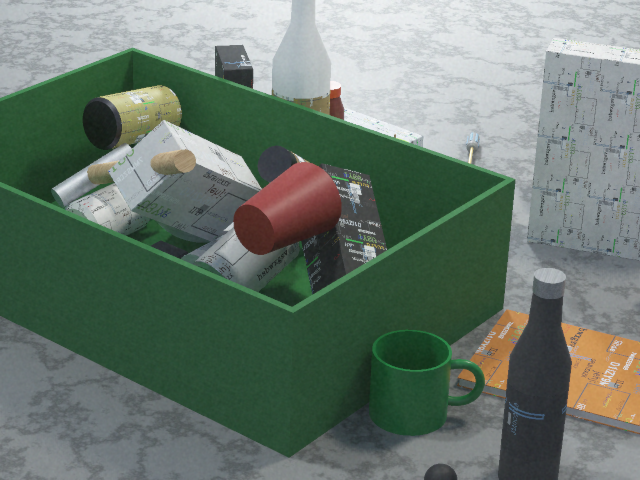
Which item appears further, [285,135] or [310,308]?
[285,135]

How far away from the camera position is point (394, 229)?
2021 millimetres

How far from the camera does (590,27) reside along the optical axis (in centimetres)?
282.3

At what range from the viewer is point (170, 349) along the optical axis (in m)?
1.744

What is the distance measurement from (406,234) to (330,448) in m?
0.390

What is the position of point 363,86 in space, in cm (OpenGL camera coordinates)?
(6.7, 23.6, -256.0)

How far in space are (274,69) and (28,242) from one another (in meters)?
0.455

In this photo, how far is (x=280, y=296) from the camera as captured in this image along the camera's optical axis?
197.1cm

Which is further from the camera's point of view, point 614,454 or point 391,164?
point 391,164

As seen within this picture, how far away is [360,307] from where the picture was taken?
170.4 cm

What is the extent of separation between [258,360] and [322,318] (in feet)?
0.254

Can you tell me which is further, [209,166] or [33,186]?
[33,186]

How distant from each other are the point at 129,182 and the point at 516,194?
2.049ft

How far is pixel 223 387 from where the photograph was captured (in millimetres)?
1712

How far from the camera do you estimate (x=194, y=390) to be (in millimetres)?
1743

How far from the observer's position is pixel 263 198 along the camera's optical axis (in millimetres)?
1780

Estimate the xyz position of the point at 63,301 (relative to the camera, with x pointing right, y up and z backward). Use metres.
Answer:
(-0.282, -0.068, -1.831)
